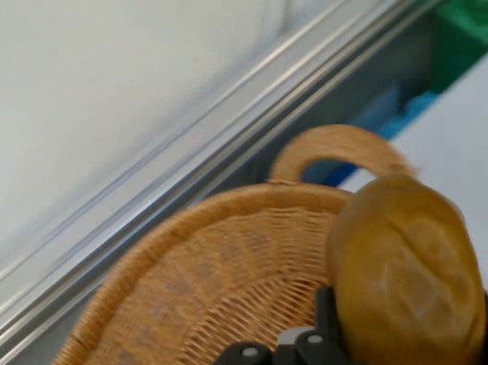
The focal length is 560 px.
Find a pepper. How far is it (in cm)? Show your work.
Position in the image: (407, 290)
Edge pixels: (337, 308), (479, 274)
Span in pixels = sqrt((479 - 337)^2 + (308 - 274)^2) = 146 px
Physical span ≈ 4.0 cm
Distance = focal length * physical span / span in pixels = 560 * 4.0 / 146 = 15.3 cm
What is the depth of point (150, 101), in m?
0.543
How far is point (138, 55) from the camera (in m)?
0.499
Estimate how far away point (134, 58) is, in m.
0.500
